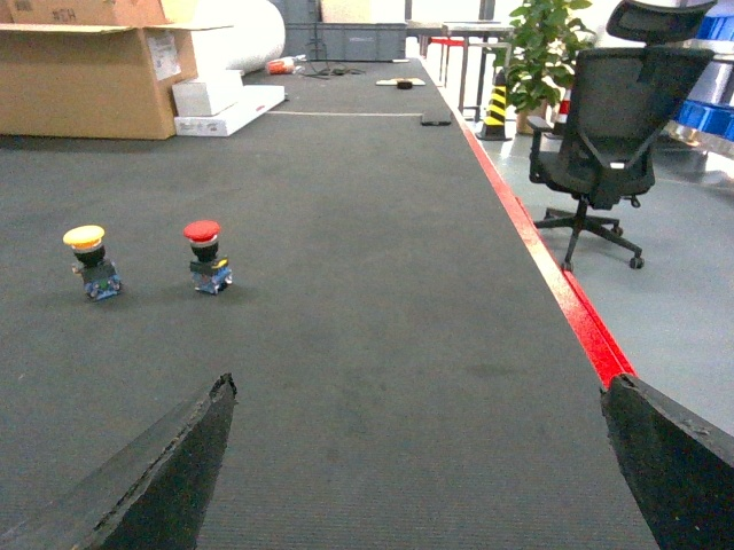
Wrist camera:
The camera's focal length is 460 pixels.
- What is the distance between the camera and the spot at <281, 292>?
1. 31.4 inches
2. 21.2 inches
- 2.
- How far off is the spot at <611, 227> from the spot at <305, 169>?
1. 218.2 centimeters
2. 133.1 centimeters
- 1.
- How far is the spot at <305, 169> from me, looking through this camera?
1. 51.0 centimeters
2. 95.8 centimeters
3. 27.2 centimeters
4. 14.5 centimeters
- 2.
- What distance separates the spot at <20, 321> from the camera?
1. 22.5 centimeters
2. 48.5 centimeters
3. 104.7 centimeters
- 2.
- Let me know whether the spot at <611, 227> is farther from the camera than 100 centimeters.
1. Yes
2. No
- 1.
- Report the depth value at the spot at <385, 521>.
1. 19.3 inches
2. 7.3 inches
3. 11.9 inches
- 3.
